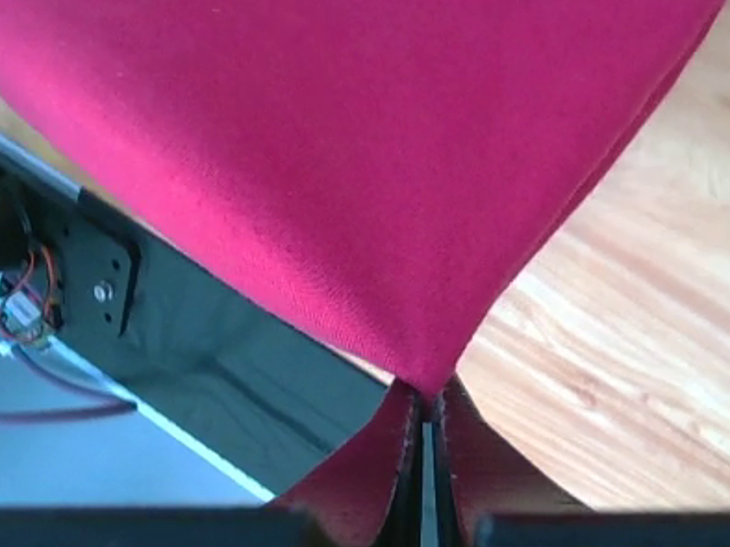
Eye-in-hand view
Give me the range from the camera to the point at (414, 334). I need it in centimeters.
From where the picture was taken, the point at (414, 334) is about 13 cm away.
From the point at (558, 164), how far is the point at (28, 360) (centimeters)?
The real-world distance between the point at (558, 164) and the point at (28, 360) is approximately 45 cm.
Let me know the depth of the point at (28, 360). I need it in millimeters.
Along the camera's viewing axis, the point at (28, 360) is 514 mm out.
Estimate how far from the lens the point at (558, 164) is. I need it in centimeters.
The point at (558, 164) lies at roughly 17 cm from the camera.
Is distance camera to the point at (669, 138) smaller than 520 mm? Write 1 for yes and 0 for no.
1
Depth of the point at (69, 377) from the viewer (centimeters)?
The depth of the point at (69, 377) is 51 cm.
